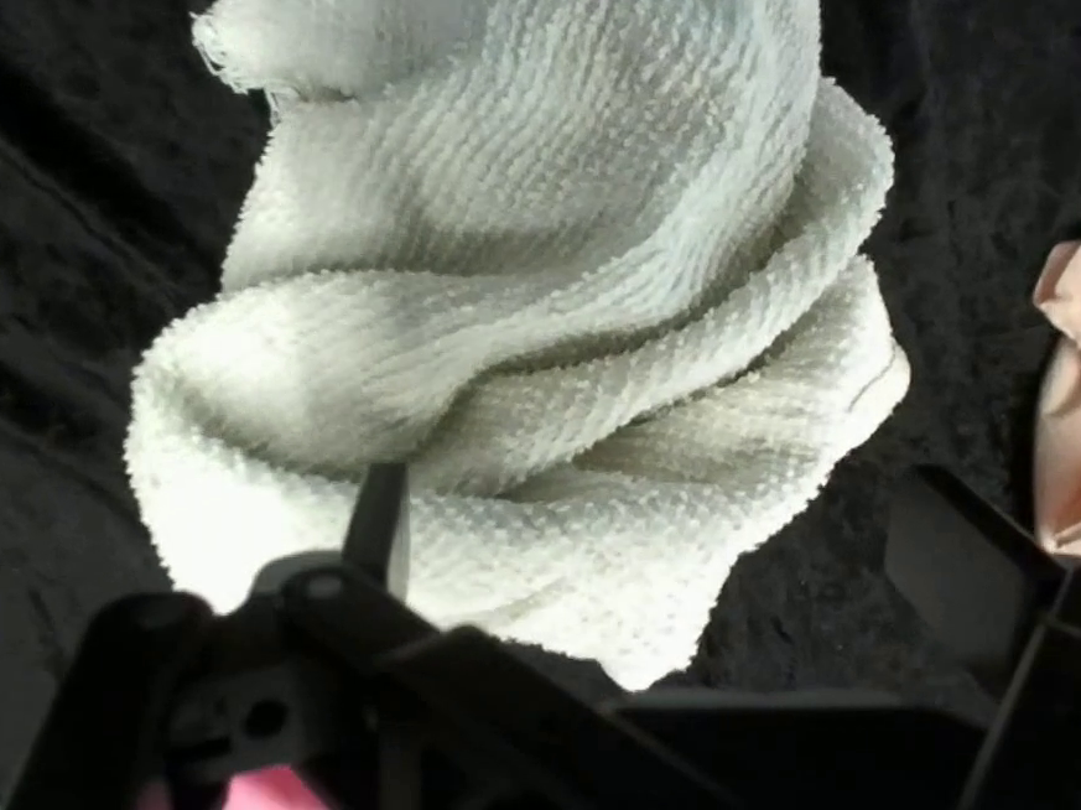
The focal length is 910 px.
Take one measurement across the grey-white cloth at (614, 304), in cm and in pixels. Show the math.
Real size ≈ 17.6 cm
Edges: (204, 304), (883, 304)
Apparent size = 883 − 204 = 679 px
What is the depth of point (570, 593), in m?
0.20
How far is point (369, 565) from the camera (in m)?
0.12
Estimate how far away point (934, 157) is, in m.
0.26
